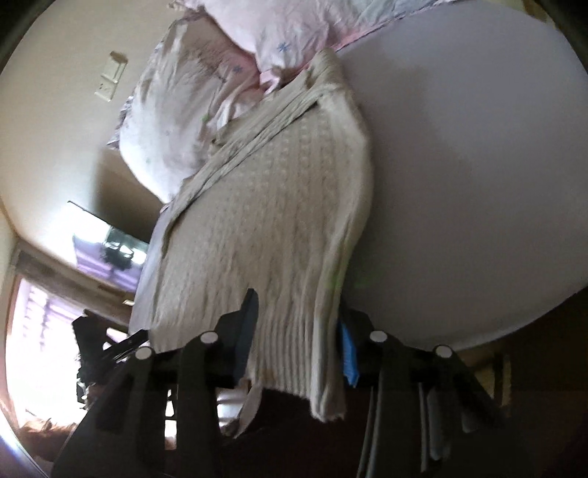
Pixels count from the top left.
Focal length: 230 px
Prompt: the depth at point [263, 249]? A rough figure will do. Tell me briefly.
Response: Point [263, 249] appears at a camera distance of 19 cm.

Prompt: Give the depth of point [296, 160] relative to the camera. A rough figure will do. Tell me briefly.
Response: Relative to the camera, point [296, 160] sits at a depth of 21 cm.

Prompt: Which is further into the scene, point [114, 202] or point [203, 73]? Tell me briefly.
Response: Between point [114, 202] and point [203, 73], the object deeper in the scene is point [114, 202].

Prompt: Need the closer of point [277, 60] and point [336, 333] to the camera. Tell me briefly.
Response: Between point [277, 60] and point [336, 333], the one closer to the camera is point [336, 333].

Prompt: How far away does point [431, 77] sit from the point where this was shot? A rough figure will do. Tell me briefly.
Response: Relative to the camera, point [431, 77] sits at a depth of 14 cm.

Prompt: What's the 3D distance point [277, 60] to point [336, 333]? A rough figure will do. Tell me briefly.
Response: Going straight from point [277, 60] to point [336, 333] covers 45 cm.

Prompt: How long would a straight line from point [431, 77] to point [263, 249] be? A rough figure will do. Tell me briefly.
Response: A straight line from point [431, 77] to point [263, 249] would be 23 cm long.

